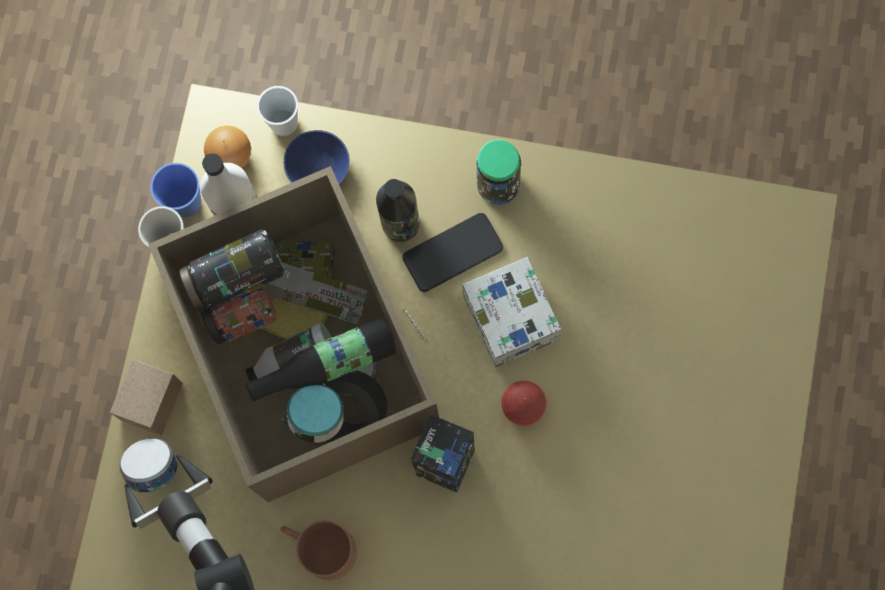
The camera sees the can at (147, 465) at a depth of 2.43 meters.
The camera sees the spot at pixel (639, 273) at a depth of 2.58 meters.
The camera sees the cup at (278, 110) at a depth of 2.65 meters.
